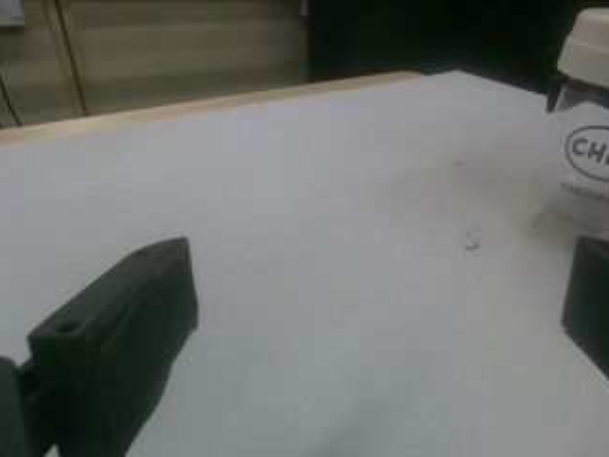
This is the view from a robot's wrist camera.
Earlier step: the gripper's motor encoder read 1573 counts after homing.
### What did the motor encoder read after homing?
It read 1573 counts.

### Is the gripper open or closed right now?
It is open.

### What distance is the jar at (608, 162) from the camera at?
About 212 mm.

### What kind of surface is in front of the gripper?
It is a flat, white tabletop with a few small dark marks on it.

### In this picture, how far from the camera is the surface at (446, 115)?
About 473 mm.

### Estimate the camera's range to the surface at (606, 134).
About 206 mm.

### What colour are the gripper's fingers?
Dark grey or black.

### Give the depth of the surface at (273, 107) relative to the camera.
About 459 mm.

